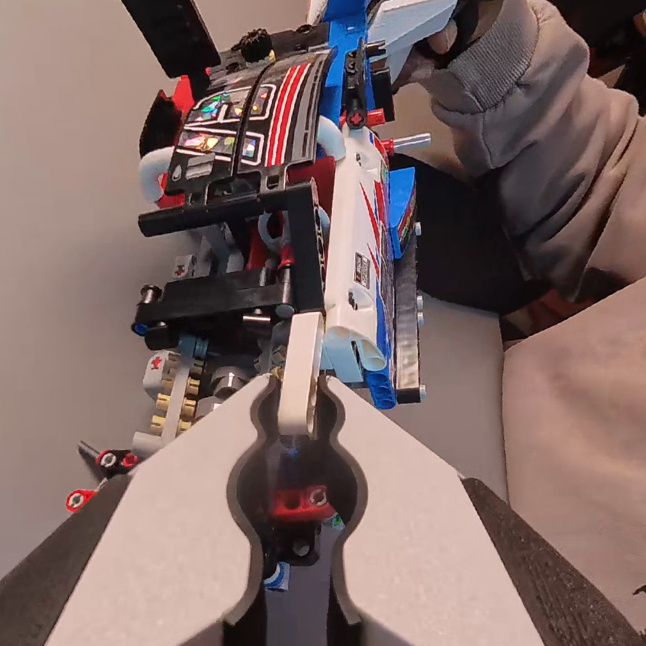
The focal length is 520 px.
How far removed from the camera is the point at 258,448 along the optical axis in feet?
0.326

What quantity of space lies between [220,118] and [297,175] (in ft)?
0.109

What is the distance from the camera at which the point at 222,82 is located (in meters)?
0.201

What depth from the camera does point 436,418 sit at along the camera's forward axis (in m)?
0.343

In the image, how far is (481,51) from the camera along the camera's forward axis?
1.319 ft

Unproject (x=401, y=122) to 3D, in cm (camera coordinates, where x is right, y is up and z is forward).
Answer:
(7.0, 17.4, 53.2)

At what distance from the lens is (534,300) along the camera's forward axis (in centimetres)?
52.6

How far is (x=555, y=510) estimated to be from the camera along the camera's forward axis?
1.063 ft

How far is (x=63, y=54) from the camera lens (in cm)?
28.3

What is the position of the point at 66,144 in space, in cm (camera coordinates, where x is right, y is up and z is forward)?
(-11.9, 7.7, 25.4)

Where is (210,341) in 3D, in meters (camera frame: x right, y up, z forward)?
(-0.036, -0.008, 0.164)

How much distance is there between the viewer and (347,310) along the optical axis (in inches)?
6.07

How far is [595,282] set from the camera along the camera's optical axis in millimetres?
493

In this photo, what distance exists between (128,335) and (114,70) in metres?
0.159
